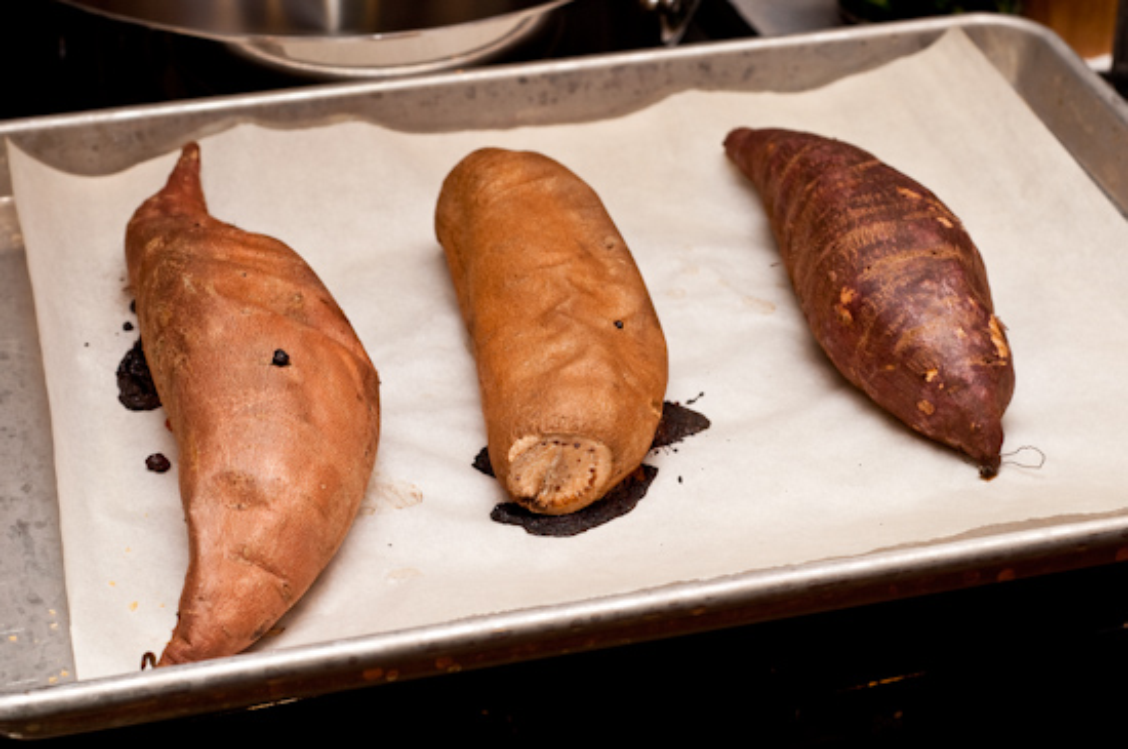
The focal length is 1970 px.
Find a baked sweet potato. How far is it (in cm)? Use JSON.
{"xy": [249, 411], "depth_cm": 67.0}
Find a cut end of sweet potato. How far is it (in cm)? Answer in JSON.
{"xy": [558, 472], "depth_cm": 69.3}
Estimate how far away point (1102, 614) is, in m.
0.663
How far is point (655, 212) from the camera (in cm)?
83.7
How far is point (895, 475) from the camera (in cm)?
70.7
